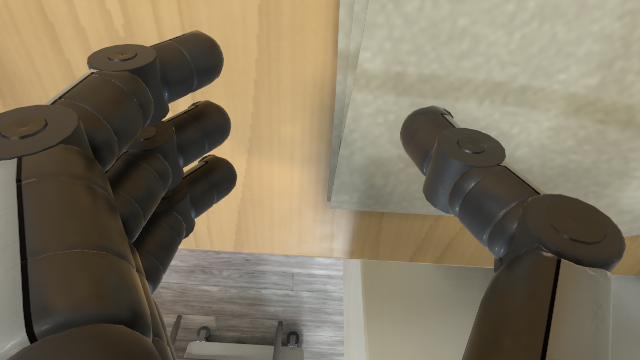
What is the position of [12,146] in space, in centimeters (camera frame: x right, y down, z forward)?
(-5.2, -0.6, 6.6)

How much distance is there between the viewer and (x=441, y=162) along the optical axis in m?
0.11

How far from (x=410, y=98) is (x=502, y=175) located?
0.09 metres

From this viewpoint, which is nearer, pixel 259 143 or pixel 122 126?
pixel 122 126

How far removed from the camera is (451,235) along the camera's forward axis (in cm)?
24.8

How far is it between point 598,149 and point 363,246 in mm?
140

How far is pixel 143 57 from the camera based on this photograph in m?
0.10

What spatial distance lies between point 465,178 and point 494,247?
0.76 inches

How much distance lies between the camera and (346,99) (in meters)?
0.18

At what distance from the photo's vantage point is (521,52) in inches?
6.42

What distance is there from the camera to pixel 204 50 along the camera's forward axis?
108 millimetres

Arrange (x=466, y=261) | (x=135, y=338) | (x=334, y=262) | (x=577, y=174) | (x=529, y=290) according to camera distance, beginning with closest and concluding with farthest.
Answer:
(x=135, y=338) → (x=529, y=290) → (x=577, y=174) → (x=466, y=261) → (x=334, y=262)

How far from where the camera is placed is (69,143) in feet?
0.23

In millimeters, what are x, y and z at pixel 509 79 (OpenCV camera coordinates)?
(84, -44, 172)

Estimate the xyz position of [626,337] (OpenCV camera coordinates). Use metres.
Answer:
(0.224, 0.115, 0.284)

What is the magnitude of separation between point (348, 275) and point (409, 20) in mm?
465

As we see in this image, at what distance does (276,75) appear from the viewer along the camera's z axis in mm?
180

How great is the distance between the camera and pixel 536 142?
0.19 m

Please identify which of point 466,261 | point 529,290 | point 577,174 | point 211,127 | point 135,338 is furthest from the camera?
point 466,261

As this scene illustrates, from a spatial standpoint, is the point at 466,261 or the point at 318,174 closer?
the point at 318,174

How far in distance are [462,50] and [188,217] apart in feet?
0.42

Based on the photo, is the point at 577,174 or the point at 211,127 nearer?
the point at 211,127

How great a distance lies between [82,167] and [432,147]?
0.299 ft
